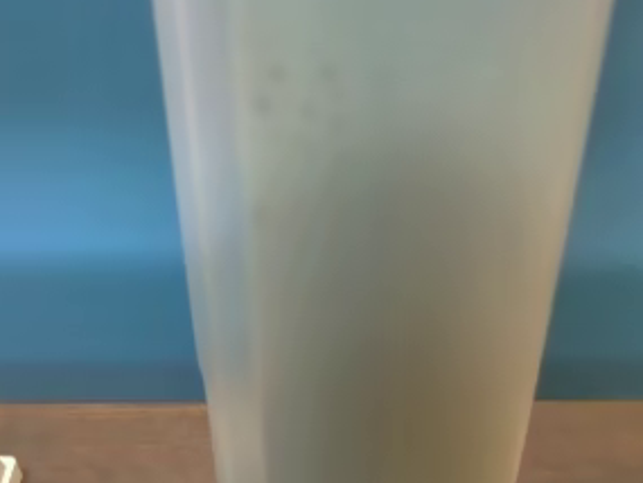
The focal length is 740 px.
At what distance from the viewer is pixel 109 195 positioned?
6.9cm

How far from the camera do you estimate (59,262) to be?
7.0 centimetres

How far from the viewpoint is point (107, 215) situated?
0.07 meters

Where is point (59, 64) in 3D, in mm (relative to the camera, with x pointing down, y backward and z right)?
(-15, -65, -22)

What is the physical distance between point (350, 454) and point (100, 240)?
0.104ft

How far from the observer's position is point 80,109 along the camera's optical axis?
0.219ft

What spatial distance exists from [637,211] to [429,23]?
0.121ft

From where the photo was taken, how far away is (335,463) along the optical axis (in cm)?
5.3

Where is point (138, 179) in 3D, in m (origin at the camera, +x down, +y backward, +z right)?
(-0.006, -0.068, -0.016)

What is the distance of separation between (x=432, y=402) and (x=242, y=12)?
0.093ft

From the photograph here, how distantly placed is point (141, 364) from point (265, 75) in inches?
1.57

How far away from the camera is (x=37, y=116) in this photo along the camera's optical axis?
0.221ft

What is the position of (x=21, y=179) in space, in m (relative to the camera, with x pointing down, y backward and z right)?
(-0.006, -0.069, -0.027)

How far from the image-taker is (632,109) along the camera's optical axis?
0.07 metres

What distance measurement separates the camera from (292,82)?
1.71 inches

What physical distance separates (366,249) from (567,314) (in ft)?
0.11

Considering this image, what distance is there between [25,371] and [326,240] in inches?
1.67

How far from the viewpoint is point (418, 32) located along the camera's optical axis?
0.04 meters
